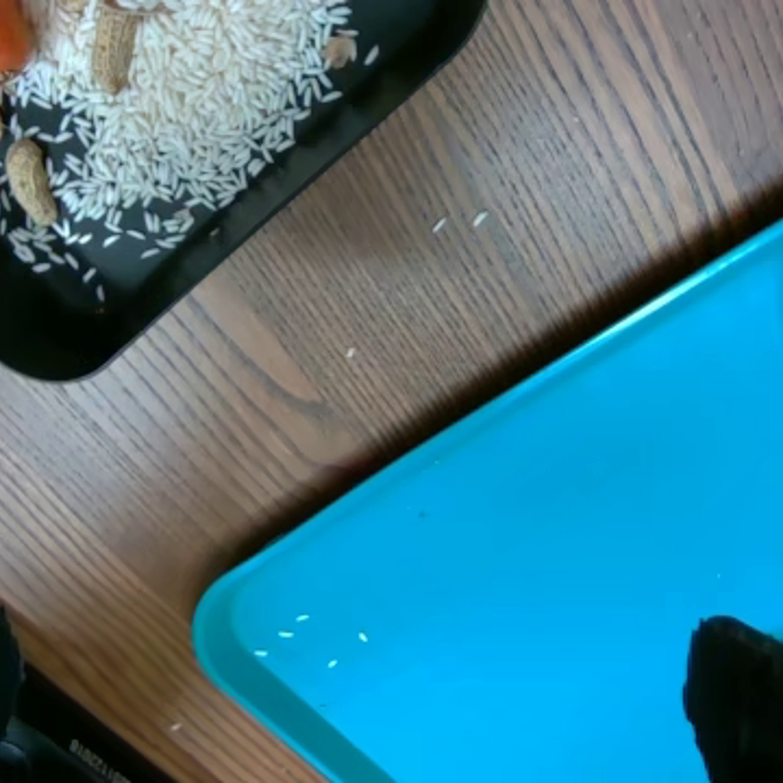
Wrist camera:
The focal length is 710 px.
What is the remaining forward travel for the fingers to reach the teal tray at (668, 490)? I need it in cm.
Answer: 16.8 centimeters
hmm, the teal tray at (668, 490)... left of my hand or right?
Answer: Right
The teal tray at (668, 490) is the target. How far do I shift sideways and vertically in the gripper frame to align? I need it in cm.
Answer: Right: 12.7 centimeters, then down: 8.8 centimeters
